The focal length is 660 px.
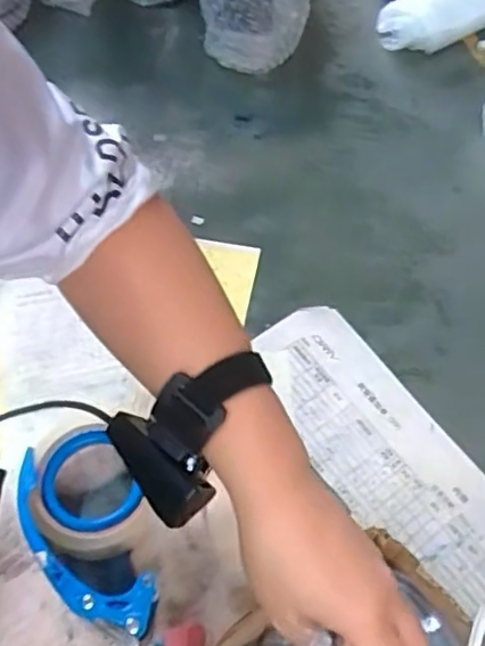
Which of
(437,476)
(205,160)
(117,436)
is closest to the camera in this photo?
(117,436)

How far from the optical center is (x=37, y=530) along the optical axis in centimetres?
45.3

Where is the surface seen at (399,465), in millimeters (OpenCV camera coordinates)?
(127, 115, 529)

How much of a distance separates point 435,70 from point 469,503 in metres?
0.48

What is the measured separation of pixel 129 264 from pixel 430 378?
0.32 meters

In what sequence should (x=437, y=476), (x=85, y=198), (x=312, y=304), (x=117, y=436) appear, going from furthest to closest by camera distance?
(x=312, y=304) > (x=437, y=476) > (x=117, y=436) > (x=85, y=198)

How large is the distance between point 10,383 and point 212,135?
13.17 inches

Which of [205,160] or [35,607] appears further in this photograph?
[205,160]

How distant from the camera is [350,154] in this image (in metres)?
0.69

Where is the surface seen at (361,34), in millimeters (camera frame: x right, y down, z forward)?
(140, -339, 757)

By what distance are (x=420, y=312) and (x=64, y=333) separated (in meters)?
0.32

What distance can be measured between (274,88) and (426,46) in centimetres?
18.3

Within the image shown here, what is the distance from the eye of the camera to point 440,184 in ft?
2.19

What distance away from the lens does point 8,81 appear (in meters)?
0.28

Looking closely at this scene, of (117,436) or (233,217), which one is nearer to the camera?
(117,436)

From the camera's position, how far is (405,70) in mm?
735

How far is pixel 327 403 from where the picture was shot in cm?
55.6

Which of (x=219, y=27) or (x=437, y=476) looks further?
(x=219, y=27)

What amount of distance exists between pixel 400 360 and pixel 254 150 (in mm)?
276

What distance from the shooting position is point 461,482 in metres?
0.52

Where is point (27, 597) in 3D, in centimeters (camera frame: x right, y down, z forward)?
(-15.3, 19.6, 48.2)

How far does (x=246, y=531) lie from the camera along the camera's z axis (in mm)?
342

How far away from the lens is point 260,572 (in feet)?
1.11
